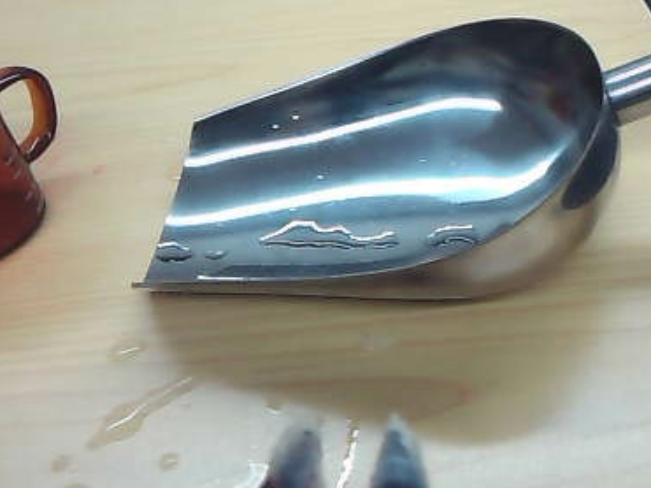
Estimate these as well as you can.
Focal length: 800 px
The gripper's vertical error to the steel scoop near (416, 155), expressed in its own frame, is 3 in down.
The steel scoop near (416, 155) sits 8 in from the gripper's fingertips.
